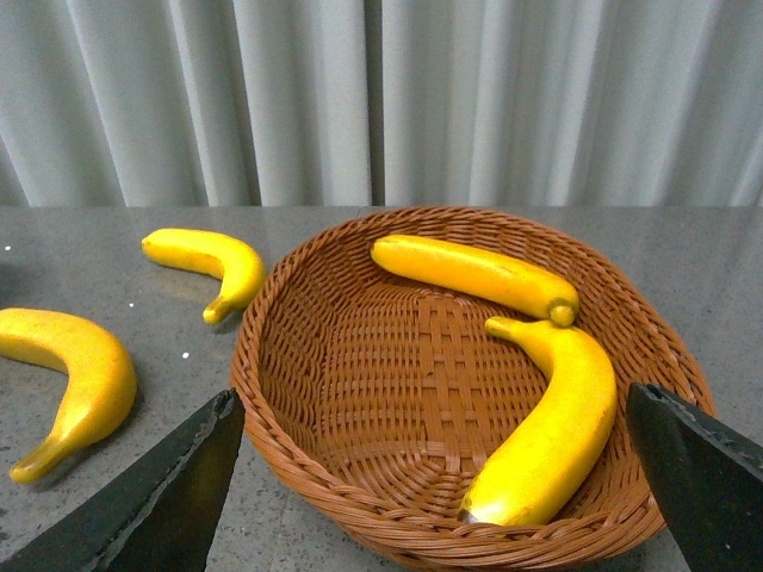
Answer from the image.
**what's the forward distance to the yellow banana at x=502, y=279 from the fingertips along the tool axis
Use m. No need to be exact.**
0.25 metres

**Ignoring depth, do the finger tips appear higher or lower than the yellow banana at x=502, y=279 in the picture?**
Lower

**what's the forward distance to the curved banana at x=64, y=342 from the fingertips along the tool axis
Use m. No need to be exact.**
0.19 metres

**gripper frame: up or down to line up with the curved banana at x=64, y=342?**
Down

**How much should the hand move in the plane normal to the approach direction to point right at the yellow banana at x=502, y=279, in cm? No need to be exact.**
Right 9 centimetres; down 11 centimetres

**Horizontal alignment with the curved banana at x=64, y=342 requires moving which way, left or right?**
Left

